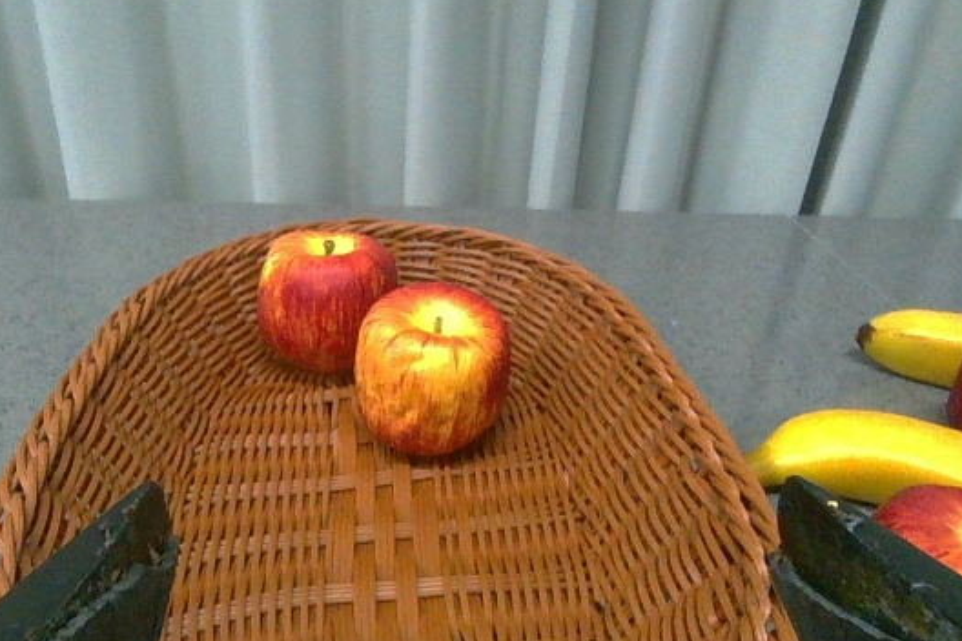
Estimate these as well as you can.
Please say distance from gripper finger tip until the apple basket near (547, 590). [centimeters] 17.9 centimeters.
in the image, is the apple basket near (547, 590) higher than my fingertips No.
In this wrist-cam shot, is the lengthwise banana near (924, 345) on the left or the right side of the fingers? Right.
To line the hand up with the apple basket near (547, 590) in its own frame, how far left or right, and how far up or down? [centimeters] 4.6 centimeters right, 14.0 centimeters down.
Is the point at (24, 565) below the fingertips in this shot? Yes.
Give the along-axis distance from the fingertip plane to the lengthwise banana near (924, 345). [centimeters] 26.2 centimeters.
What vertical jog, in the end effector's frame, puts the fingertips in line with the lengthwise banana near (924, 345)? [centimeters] 13.2 centimeters down.
